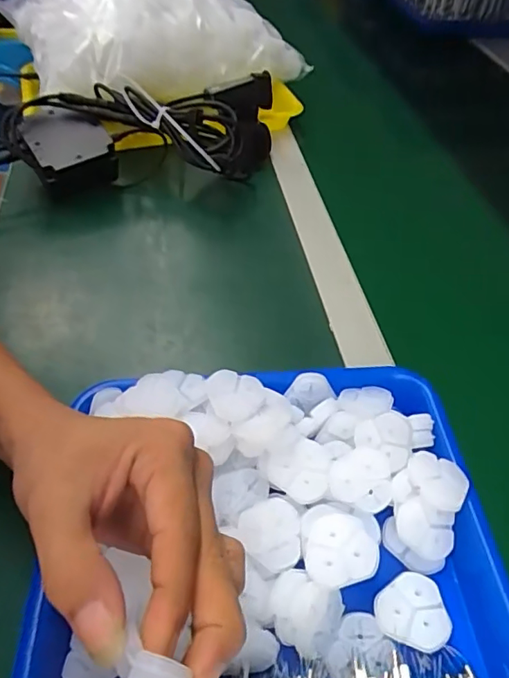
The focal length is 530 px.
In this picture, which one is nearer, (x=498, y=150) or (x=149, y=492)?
(x=149, y=492)

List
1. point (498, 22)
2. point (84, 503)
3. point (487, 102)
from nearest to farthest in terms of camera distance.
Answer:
point (84, 503) < point (498, 22) < point (487, 102)

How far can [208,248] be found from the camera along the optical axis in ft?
1.741

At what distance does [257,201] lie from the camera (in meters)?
0.574

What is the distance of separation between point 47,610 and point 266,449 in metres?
0.142

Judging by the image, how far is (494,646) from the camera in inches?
10.95

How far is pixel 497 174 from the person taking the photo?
1.176 m

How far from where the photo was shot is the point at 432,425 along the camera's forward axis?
0.334 metres

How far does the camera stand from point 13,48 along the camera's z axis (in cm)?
153.2

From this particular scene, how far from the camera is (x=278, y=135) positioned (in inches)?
27.05

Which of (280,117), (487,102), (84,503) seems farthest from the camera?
(487,102)

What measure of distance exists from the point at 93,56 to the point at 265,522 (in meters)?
0.565

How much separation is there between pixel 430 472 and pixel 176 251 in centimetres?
33.2

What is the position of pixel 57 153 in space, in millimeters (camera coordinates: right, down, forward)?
(-198, -186, 537)

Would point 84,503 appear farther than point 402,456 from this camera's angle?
No

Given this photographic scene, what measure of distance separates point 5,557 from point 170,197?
39.7 centimetres

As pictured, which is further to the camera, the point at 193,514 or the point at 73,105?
the point at 73,105

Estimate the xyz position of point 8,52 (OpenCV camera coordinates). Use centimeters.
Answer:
(-70.4, -82.0, 153.6)

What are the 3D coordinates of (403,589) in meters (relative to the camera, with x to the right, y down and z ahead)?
(0.080, 0.134, 0.280)

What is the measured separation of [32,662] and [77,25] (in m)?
0.633

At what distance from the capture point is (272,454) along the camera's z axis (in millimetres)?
309

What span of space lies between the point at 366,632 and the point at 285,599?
4.8 cm

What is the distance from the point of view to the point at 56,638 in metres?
0.269
